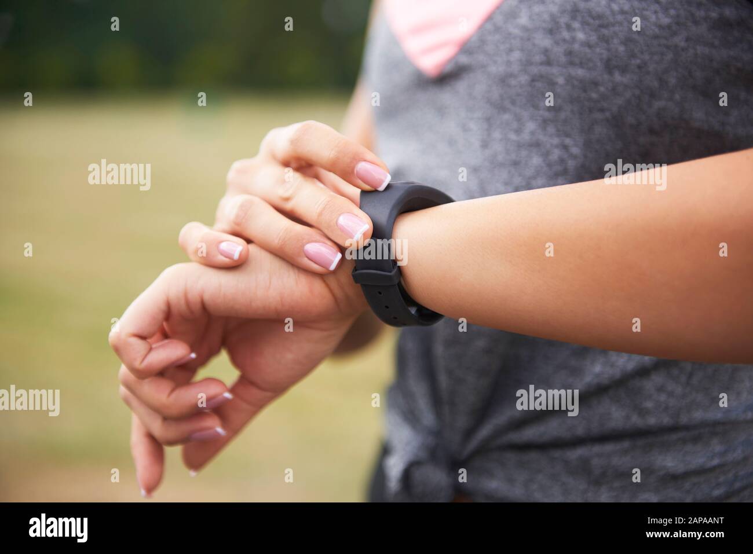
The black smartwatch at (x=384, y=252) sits 0.401 meters from the camera.
